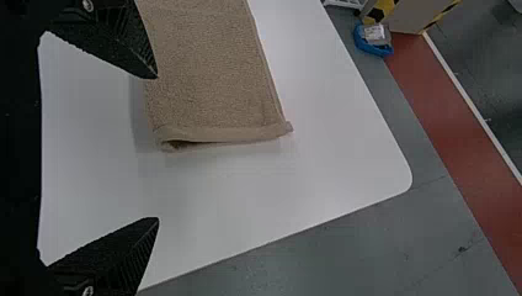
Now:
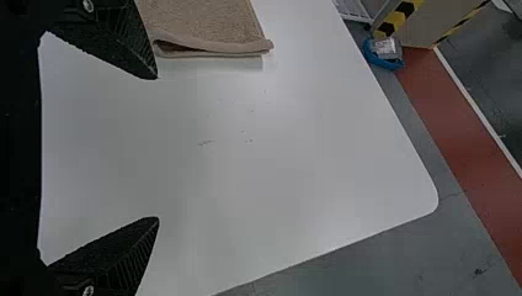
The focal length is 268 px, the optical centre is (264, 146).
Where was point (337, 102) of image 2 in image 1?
[319, 90]
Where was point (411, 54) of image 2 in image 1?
[400, 40]
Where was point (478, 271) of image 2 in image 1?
[462, 249]
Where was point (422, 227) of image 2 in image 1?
[410, 209]
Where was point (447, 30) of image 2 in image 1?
[436, 15]
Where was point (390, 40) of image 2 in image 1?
[380, 26]
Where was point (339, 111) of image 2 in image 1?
[320, 98]
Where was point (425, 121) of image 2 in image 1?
[413, 106]
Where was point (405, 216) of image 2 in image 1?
[381, 194]
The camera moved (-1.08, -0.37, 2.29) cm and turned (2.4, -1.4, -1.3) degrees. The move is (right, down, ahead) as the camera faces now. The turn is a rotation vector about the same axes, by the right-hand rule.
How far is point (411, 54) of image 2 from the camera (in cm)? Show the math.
In image 1: (400, 40)
Lens distortion: small
Without the rotation = (400, 40) rotated by (-2.4, 1.4, 1.3) degrees = (408, 55)
Disparity in x = 408 - 411 = -3 px, too small to triangulate
Estimated depth ≈ 240.8 cm
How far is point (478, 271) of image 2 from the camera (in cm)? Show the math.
In image 1: (462, 249)
Lens distortion: small
Without the rotation = (462, 249) rotated by (-2.4, 1.4, 1.3) degrees = (473, 269)
Disparity in x = 473 - 478 = -5 px, too small to triangulate
Estimated depth ≈ 148.8 cm
